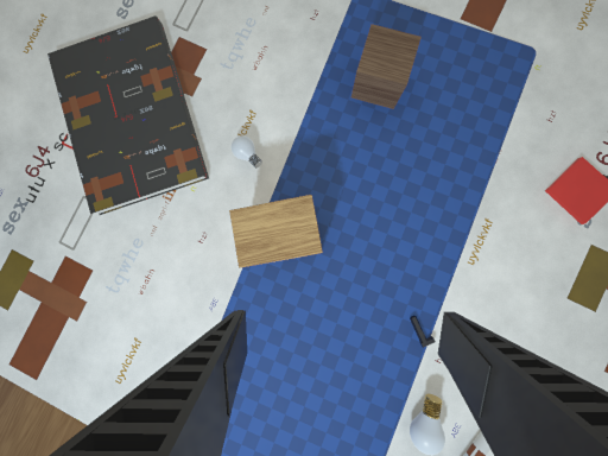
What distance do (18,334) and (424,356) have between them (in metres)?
0.473

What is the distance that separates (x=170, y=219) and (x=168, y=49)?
0.204 meters

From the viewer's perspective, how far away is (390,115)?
339 mm

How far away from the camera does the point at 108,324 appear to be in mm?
341

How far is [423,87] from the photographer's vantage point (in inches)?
13.34

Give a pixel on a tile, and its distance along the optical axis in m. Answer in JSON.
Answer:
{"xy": [580, 190], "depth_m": 0.319}

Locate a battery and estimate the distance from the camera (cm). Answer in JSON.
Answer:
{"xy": [477, 447], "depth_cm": 30.2}

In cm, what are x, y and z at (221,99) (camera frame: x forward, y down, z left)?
(35.1, -15.6, 10.0)

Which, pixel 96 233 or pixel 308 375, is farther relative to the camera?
pixel 96 233

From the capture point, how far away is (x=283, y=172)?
34.0 cm

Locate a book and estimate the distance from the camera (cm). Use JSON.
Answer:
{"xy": [127, 116], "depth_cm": 34.0}

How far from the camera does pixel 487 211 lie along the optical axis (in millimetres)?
328

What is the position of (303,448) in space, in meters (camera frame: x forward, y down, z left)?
(0.320, 0.242, 0.001)

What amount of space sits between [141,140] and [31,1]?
9.81 inches

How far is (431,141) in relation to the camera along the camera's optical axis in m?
0.334

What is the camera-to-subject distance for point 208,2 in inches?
14.18

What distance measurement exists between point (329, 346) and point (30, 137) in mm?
443

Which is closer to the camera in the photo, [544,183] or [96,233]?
[544,183]

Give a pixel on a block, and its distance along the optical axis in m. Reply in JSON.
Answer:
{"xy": [276, 230], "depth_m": 0.259}

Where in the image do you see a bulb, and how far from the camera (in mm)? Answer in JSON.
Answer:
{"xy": [245, 150], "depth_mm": 322}

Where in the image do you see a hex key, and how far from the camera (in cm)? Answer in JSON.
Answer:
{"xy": [420, 333], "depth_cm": 31.5}

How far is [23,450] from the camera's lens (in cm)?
126.2
